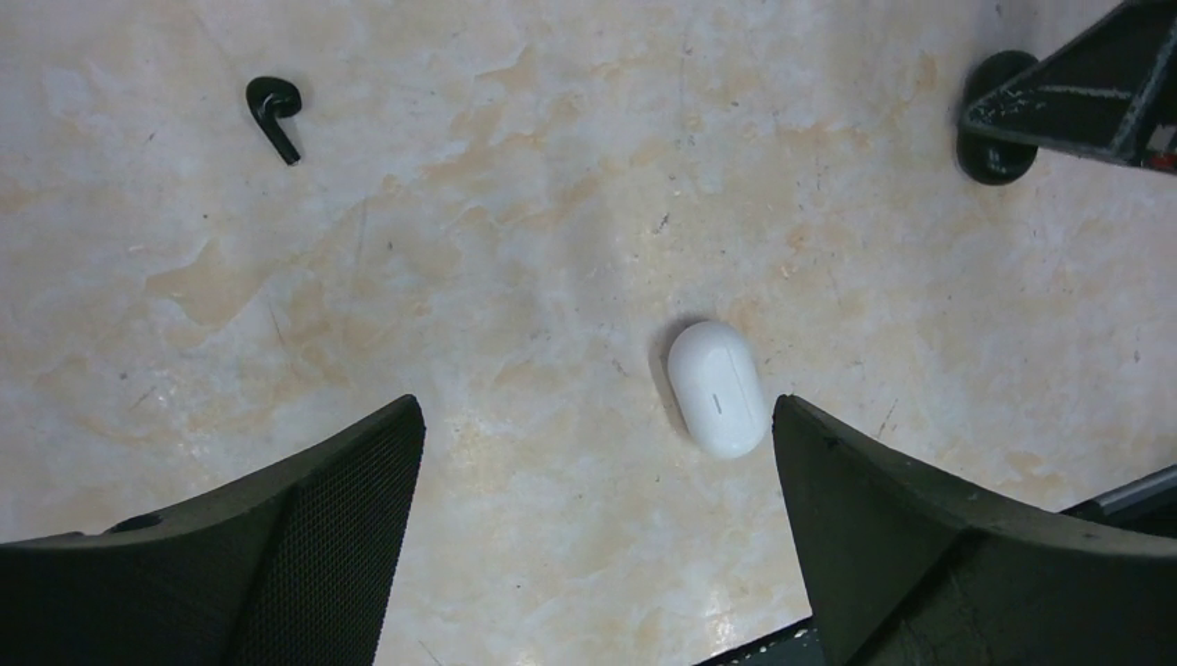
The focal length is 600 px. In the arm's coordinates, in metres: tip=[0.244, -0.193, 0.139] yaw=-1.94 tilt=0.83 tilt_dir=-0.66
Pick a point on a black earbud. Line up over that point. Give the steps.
Black earbud: pixel (271, 93)
Spot straight below the gripper: (517, 354)
Gap right in the image ≈ -0.092 m
Gap up in the image ≈ 0.101 m
Image right, in the arm's axes = (cos(yaw), sin(yaw)) = (cos(-1.94), sin(-1.94)) = (-0.361, -0.933)
Image up, in the arm's axes = (-sin(yaw), cos(yaw)) = (0.933, -0.361)
Move = gap right × image right + gap up × image up = -0.092 × (-0.361, -0.933) + 0.101 × (0.933, -0.361) = (0.127, 0.049) m
Target = tip + move = (0.244, -0.193) + (0.127, 0.049) = (0.371, -0.144) m
Length of the move = √(0.127² + 0.049²) = 0.136 m
Lined up already (within 0.02 m)? 0.136 ≥ 0.02, so no
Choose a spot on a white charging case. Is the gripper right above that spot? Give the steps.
White charging case: pixel (712, 364)
Spot straight below the gripper: (517, 354)
Gap right in the image ≈ 0.084 m
Gap up in the image ≈ -0.005 m
Image right, in the arm's axes = (cos(yaw), sin(yaw)) = (cos(-1.94), sin(-1.94)) = (-0.361, -0.933)
Image up, in the arm's axes = (-sin(yaw), cos(yaw)) = (0.933, -0.361)
Move = gap right × image right + gap up × image up = 0.084 × (-0.361, -0.933) + (-0.005) × (0.933, -0.361) = (-0.035, -0.077) m
Target = tip + move = (0.244, -0.193) + (-0.035, -0.077) = (0.209, -0.270) m
Length of the move = √((-0.035)² + (-0.077)²) = 0.085 m
Lined up (within 0.02 m)? 0.085 ≥ 0.02, so no
